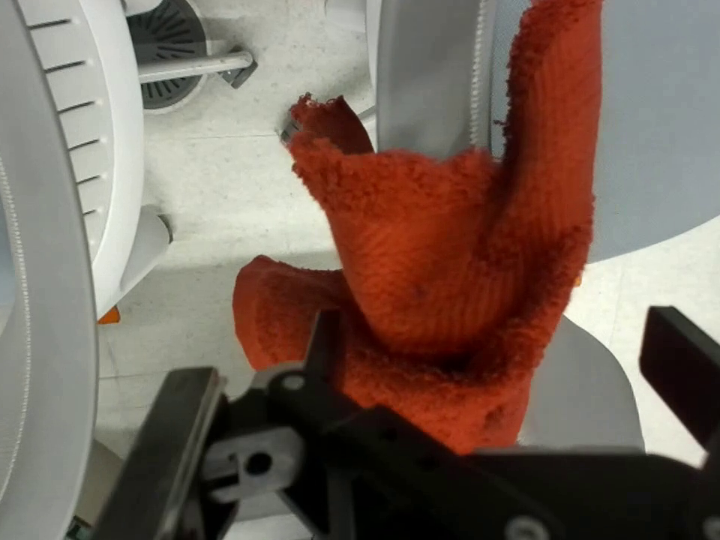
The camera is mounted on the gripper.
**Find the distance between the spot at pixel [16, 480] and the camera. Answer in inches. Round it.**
About 12 in.

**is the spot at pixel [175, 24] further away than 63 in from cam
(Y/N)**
N.

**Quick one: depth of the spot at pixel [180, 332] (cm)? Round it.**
About 125 cm.

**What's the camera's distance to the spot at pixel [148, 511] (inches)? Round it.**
About 3 in.

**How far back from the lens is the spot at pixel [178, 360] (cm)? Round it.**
About 127 cm.

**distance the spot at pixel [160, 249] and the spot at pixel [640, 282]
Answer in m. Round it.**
About 1.09 m.

